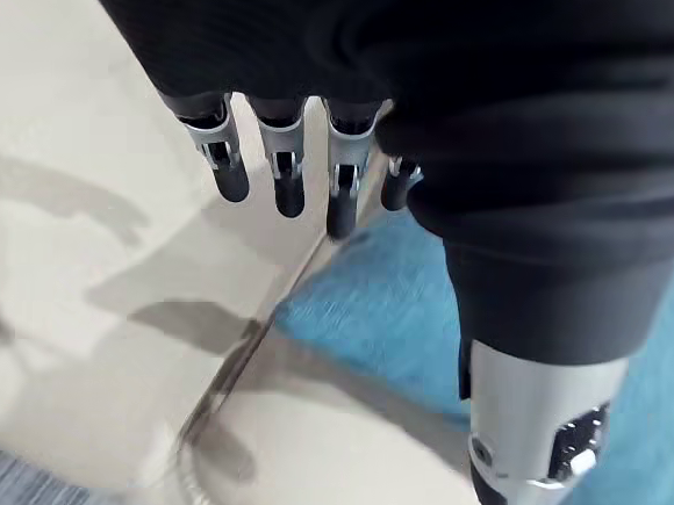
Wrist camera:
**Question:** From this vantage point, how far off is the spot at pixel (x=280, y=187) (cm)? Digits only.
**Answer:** 17.1

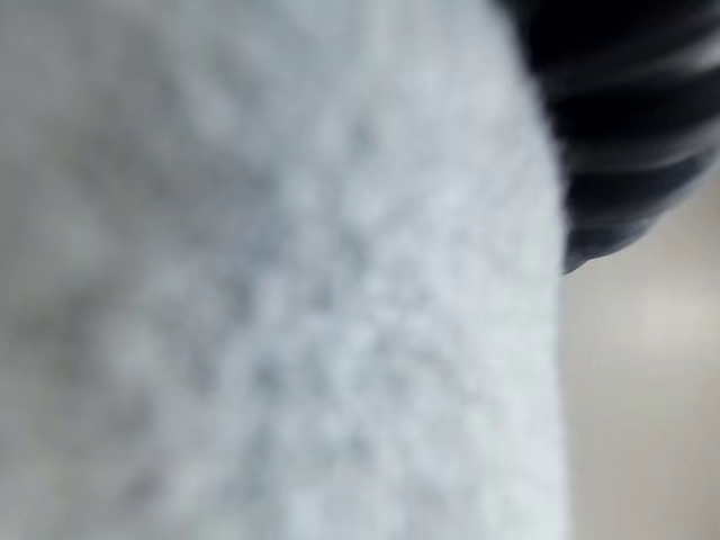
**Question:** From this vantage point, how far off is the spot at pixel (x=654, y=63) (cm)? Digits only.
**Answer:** 4.6

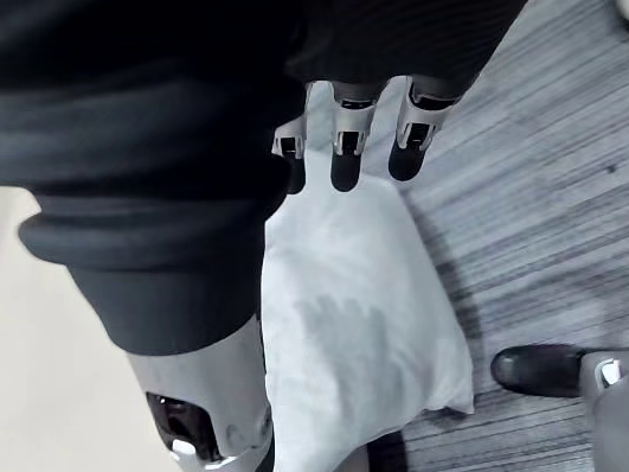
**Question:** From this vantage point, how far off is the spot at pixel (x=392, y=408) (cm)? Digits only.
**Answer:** 35.8

